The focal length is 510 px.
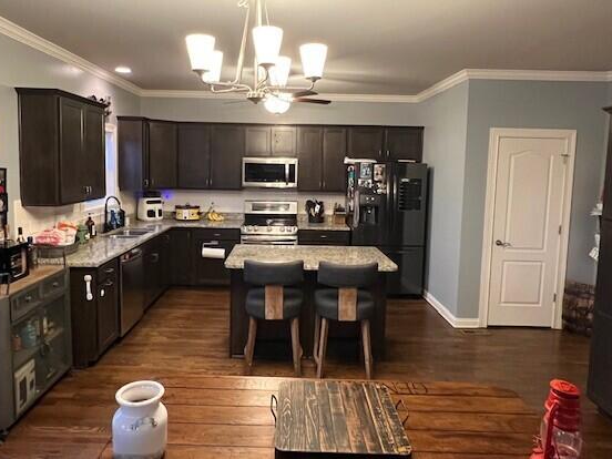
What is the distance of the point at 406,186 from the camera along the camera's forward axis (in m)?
6.43

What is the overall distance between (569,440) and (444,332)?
13.9 feet

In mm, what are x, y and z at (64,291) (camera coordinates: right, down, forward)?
(-1806, 461, 3764)

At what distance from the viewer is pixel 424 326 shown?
5390mm

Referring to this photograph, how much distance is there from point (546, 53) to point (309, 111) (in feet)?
11.1

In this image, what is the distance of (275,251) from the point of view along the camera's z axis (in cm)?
460

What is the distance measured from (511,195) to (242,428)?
4.52m

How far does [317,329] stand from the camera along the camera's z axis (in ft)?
13.6

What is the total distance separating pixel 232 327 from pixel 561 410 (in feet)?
11.3

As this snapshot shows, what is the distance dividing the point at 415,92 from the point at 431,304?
109 inches

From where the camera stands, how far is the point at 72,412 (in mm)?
3301

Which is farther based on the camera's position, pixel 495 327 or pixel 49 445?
pixel 495 327

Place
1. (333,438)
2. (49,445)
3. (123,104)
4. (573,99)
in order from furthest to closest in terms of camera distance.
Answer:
1. (123,104)
2. (573,99)
3. (49,445)
4. (333,438)

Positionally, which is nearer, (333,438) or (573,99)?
(333,438)

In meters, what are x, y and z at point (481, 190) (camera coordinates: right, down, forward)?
(1.80, -0.40, 5.25)

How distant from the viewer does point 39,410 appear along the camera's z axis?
3310 millimetres

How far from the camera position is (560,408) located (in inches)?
44.5

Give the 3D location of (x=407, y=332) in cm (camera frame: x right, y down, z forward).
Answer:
(103, 104, 519)

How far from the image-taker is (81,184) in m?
4.43

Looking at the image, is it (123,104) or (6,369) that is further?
(123,104)

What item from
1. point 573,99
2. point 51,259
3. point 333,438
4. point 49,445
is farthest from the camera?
point 573,99

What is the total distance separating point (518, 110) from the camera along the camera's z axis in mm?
5195

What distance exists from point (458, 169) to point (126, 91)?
4.20m
